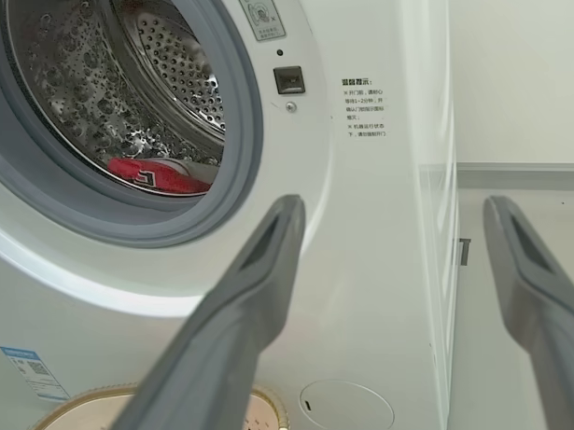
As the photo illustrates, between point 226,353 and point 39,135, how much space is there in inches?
20.74

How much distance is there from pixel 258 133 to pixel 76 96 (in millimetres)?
377

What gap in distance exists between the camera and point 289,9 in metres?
0.300

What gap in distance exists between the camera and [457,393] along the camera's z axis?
1.896ft

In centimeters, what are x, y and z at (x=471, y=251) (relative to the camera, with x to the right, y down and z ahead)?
(32.7, 6.7, 78.9)

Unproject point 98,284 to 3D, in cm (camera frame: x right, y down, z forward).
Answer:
(-19.6, 7.1, 54.0)

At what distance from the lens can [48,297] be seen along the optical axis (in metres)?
0.552

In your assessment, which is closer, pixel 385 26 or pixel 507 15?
pixel 385 26

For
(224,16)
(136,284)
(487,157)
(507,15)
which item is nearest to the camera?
(224,16)

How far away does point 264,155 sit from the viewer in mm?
378

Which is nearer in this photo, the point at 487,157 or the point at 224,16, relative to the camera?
the point at 224,16

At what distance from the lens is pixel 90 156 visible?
558 millimetres

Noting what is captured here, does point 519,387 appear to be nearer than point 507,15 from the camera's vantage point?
Yes

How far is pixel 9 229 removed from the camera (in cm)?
53.7

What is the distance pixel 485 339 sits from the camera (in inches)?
24.94

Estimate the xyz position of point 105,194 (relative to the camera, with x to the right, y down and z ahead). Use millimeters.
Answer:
(-190, -24, 533)

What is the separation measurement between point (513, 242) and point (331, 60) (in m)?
0.236

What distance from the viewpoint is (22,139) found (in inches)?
19.90

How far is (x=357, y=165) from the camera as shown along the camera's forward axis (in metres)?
0.333

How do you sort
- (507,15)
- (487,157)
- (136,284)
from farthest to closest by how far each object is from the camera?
(487,157) > (507,15) > (136,284)

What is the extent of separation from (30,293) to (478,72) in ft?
2.460

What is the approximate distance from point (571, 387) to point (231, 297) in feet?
0.175

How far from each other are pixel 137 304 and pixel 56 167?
16.5cm
